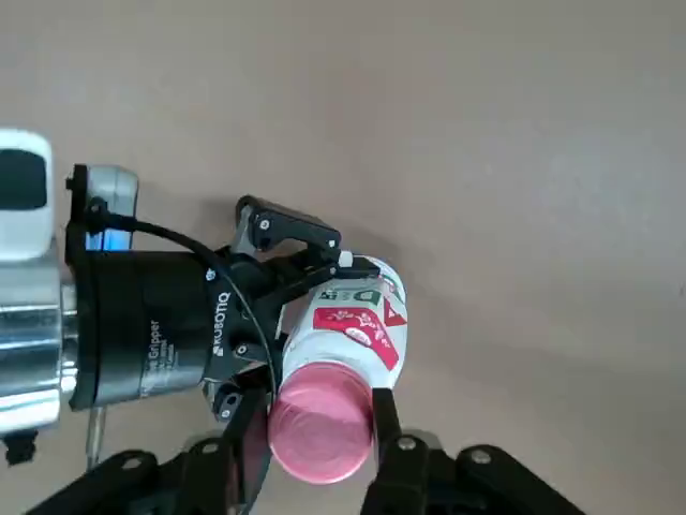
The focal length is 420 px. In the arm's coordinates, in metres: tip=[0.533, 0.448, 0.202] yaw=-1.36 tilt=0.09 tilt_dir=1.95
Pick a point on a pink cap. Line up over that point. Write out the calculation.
Pink cap: at (319, 424)
Going straight down, the gripper lands at: (321, 404)
Error right in the image ~ 0.000 m
Error up in the image ~ -0.003 m
Image right, in the arm's axes = (cos(yaw), sin(yaw)) = (cos(-1.36), sin(-1.36)) = (0.209, -0.978)
Image up, in the arm's axes = (-sin(yaw), cos(yaw)) = (0.978, 0.209)
Move = error right * image right + error up * image up = 0.000 * (0.209, -0.978) + (-0.003) * (0.978, 0.209) = (-0.003, -0.001) m
Goal = tip + move = (0.533, 0.448) + (-0.003, -0.001) = (0.530, 0.447) m
Length of the move = sqrt((-0.003)**2 + (-0.001)**2) = 0.003 m
Lined up before the move (within 0.02 m)? 0.003 < 0.02, so yes
